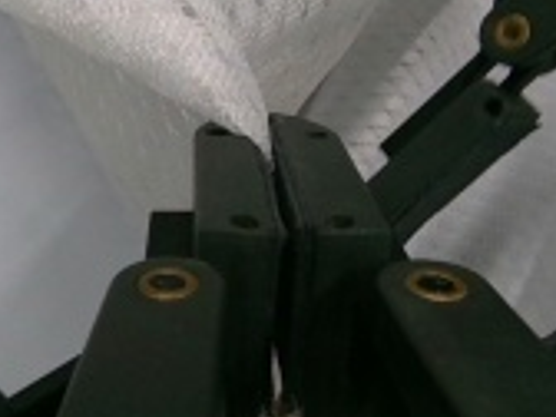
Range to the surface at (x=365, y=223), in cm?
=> about 8 cm
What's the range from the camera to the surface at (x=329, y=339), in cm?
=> about 8 cm
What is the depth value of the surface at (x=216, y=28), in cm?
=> about 10 cm
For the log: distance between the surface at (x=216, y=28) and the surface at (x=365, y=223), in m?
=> about 0.04 m
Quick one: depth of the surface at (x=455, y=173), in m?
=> about 0.11 m
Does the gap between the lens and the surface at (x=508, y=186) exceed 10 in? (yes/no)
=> no
